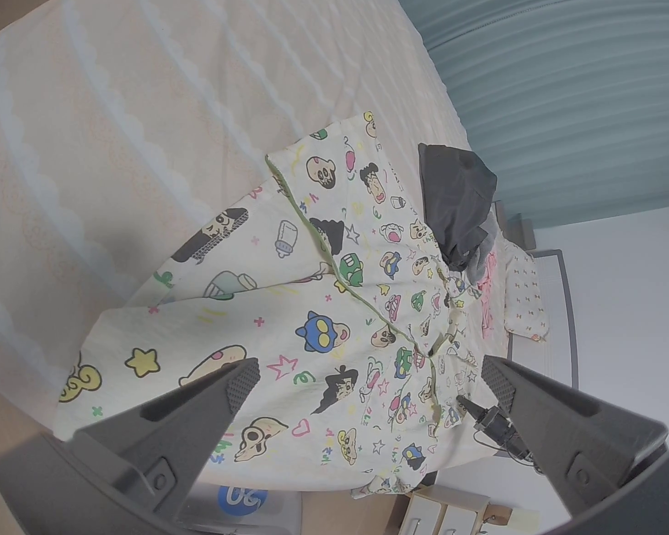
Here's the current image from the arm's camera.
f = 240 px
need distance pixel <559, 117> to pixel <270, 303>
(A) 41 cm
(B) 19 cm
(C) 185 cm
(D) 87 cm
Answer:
C
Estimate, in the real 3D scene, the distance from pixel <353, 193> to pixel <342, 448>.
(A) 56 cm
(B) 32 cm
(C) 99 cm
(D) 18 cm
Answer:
B
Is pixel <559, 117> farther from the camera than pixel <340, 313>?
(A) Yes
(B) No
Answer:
A
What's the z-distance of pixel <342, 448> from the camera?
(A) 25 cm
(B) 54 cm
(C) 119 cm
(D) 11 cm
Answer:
A
